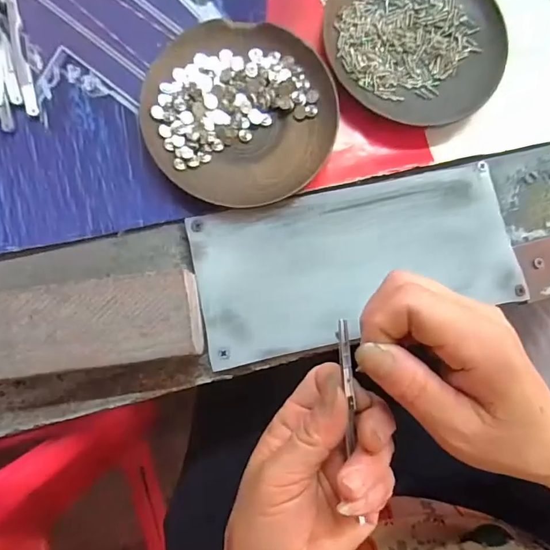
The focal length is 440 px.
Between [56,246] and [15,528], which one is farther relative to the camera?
[15,528]

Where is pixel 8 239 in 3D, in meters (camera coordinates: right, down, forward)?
(-0.156, -0.019, 0.275)

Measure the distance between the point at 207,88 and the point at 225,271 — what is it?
111mm

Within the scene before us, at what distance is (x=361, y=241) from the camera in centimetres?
27.3

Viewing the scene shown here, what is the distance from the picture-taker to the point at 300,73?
285 mm

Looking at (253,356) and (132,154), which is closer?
(253,356)

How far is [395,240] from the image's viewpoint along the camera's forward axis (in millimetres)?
274

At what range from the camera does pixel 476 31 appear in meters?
0.295

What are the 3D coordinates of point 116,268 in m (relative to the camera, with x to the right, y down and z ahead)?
(-0.095, -0.003, 0.275)

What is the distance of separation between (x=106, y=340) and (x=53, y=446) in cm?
46.8

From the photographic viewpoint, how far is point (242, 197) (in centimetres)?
27.3

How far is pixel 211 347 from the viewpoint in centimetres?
26.0

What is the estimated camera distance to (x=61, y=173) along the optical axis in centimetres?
28.5

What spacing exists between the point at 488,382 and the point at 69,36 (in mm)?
316

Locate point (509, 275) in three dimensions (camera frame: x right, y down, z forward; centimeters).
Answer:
(15.0, 0.1, 26.7)

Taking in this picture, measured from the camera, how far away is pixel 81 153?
286 mm

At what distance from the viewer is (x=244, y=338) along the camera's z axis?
262 millimetres

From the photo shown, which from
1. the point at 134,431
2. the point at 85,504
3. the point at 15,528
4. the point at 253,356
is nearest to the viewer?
the point at 253,356

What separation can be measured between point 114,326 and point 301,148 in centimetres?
15.4

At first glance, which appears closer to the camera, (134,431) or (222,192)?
(222,192)

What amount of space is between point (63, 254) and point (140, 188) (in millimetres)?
60

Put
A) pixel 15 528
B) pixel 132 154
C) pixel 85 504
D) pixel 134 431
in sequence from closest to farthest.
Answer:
pixel 132 154, pixel 15 528, pixel 134 431, pixel 85 504

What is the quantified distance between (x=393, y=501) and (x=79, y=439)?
0.488m
